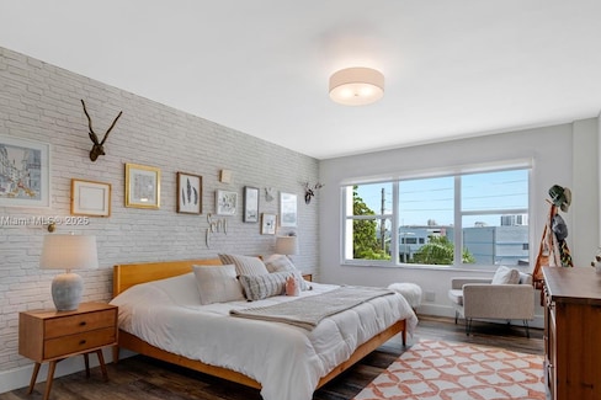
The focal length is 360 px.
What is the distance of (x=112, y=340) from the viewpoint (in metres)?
3.07

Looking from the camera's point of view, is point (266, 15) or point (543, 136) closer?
point (266, 15)

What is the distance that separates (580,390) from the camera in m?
1.30

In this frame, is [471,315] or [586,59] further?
[471,315]

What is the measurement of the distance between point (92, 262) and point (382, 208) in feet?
14.5

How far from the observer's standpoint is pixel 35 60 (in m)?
3.22

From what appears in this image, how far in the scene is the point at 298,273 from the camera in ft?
14.3

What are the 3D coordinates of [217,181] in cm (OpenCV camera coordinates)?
(-106, -23, 470)

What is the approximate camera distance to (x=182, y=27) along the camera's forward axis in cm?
263

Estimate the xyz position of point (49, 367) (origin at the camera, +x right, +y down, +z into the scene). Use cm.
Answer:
(-184, 125, 269)

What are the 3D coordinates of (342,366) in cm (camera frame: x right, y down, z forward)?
(34, 132, 271)

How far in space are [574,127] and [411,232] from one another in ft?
8.44

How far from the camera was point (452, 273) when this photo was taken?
511 centimetres

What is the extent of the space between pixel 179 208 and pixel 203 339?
1.88 m

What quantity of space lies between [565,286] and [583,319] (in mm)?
317

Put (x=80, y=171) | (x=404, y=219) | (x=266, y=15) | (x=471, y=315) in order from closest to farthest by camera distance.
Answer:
1. (x=266, y=15)
2. (x=80, y=171)
3. (x=471, y=315)
4. (x=404, y=219)

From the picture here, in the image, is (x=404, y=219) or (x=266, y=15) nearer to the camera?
(x=266, y=15)

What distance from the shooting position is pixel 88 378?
122 inches

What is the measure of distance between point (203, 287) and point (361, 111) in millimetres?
2589

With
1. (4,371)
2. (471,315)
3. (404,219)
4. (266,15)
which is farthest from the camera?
(404,219)

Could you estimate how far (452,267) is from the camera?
16.9ft

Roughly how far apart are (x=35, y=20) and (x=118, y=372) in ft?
9.34

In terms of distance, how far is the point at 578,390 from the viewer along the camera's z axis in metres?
1.30
